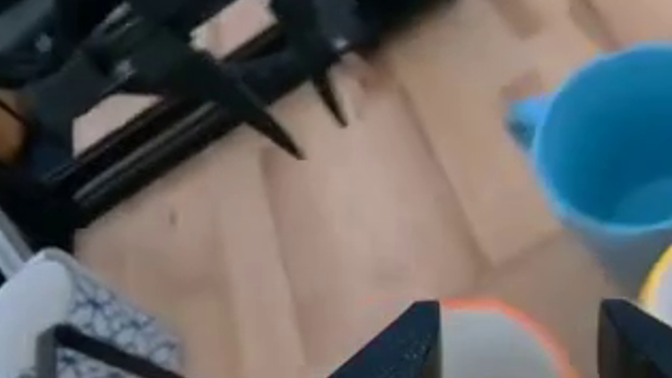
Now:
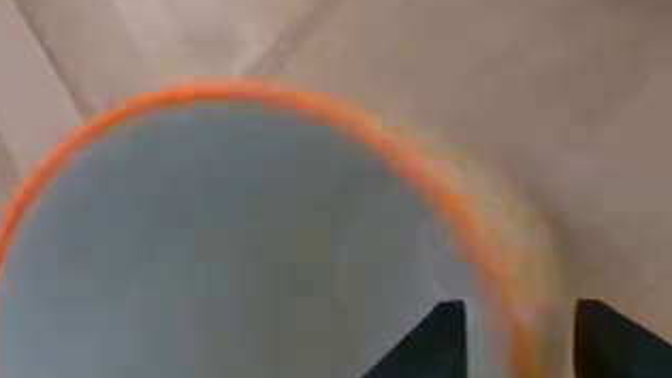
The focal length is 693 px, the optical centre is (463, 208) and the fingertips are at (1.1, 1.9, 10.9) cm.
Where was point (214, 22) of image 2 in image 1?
[396, 260]
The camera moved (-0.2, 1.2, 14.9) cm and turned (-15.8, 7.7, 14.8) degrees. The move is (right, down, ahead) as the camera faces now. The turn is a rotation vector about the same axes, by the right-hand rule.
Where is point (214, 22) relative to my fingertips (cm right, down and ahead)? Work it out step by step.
Match in image 1: (396, 260)
Lens distortion: small
With the camera's turn undone = (396, 260) rotated by (15.8, -7.7, -14.8) degrees = (290, 96)
Disparity in x = 290 - 214 = 76 px
Pixels from centre = 290 - 463 = -173 px
Depth = (focal length * move right - pixels from centre * move ahead) / disparity = (693 * (-0.2) - (-173) * 14.9) / 76 = (-138.6 - (-2577.7)) / 76 = 2439.1 / 76 = 32.1 cm
Right of the camera = (x - centre x) * depth / focal length = (214 - 463) * 32.1 / 693 = -11.5 cm
Down from the camera = (y - centre y) * depth / focal length = (22 - 208) * 32.1 / 693 = -8.6 cm
From the fingertips = (right, down, depth) - fingertips = (-11.5, -8.6, 32.1) - (1.1, 1.9, 10.9) = (-12.6, -10.5, 21.2) cm
If I closed now, would that point be between the fingertips? no
